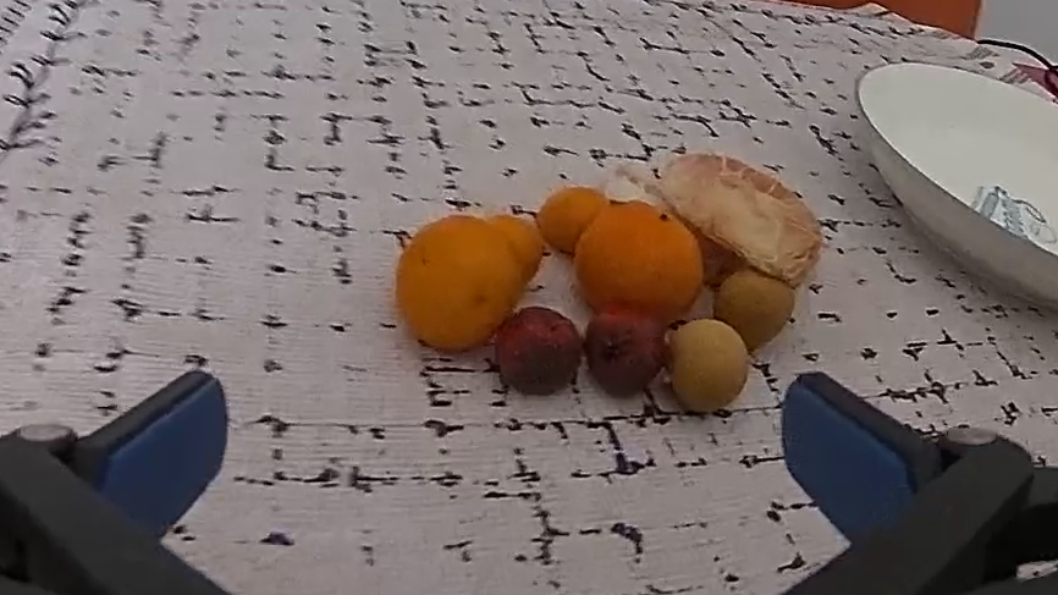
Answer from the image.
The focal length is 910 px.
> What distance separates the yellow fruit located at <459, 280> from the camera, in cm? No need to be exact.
Around 26 cm.
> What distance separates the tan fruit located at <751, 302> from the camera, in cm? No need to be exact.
Around 28 cm.
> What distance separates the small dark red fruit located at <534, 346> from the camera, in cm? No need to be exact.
Around 25 cm.
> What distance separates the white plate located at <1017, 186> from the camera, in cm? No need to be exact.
Around 43 cm.
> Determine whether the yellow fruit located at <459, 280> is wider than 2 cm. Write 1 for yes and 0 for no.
1
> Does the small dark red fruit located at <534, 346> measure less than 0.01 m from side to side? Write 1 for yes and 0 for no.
0
